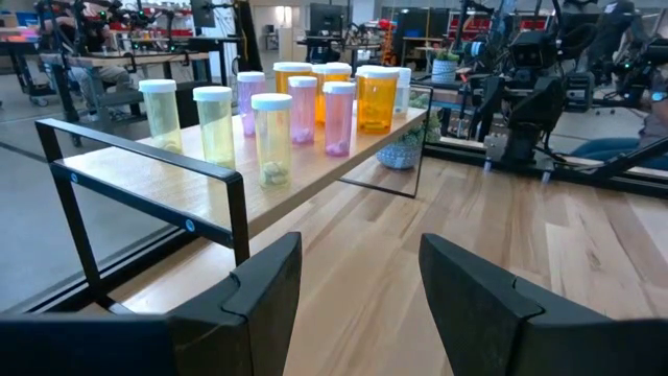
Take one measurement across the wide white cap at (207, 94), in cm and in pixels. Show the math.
Physical span: about 2.6 cm
Opposite edges: (193, 94), (231, 94)
Span in the image = 231 - 193 = 38 px
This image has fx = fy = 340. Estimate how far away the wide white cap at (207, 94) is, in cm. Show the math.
Distance = focal length * physical span / span in the image = 340 * 2.6 / 38 = 23.3 cm
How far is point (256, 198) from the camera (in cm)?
22.8
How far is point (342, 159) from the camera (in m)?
0.305
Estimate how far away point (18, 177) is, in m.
2.506
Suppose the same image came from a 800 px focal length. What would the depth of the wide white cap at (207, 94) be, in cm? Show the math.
Distance = focal length * physical span / span in the image = 800 * 2.6 / 38 = 54.7 cm
